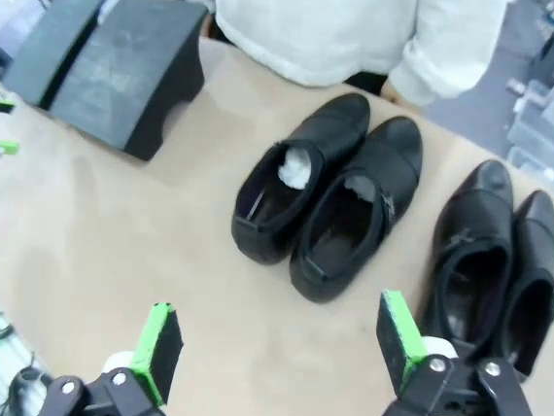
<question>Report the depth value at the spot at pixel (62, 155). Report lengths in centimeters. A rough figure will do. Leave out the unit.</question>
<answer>53</answer>
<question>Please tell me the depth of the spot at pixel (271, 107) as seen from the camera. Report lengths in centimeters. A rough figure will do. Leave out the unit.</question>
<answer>51</answer>
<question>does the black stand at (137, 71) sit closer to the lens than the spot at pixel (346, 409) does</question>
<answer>nope</answer>
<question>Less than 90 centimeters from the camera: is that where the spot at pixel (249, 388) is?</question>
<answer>yep</answer>
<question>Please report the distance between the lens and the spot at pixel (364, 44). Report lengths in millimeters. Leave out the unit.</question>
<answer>450</answer>
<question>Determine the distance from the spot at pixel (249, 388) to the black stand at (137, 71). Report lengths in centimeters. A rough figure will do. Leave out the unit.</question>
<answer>45</answer>
